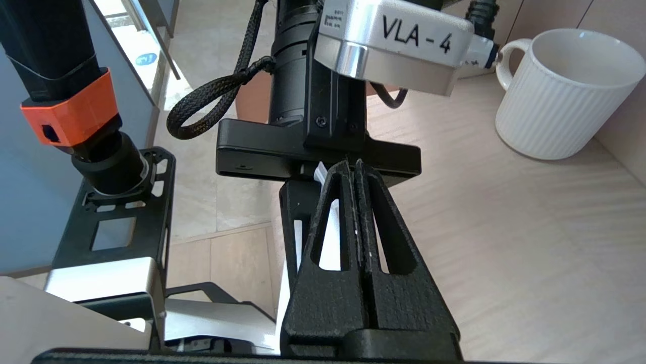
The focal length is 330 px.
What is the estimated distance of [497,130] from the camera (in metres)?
0.368

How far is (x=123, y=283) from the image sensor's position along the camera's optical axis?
440 millimetres

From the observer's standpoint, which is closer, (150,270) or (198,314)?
(150,270)

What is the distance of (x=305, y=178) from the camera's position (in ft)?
0.510

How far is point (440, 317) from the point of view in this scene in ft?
0.237

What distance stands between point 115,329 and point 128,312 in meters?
0.093

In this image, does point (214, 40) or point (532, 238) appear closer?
point (532, 238)

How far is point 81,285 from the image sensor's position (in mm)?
438

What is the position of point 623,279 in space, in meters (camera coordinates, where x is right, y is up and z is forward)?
(0.240, -0.080, 0.264)

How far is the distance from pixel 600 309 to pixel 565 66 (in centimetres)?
22.9

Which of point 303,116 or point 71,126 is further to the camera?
point 71,126

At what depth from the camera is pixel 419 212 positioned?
0.312m

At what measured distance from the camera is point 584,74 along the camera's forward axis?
325 millimetres

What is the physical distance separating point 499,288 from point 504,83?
23.2 cm

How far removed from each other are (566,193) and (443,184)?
11.6cm

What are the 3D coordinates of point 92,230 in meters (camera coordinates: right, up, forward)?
(-0.365, -0.077, 0.497)

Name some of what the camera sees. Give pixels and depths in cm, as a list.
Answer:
- white ribbed mug [559, 95]: 28.2 cm

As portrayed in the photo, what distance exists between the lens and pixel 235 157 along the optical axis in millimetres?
144
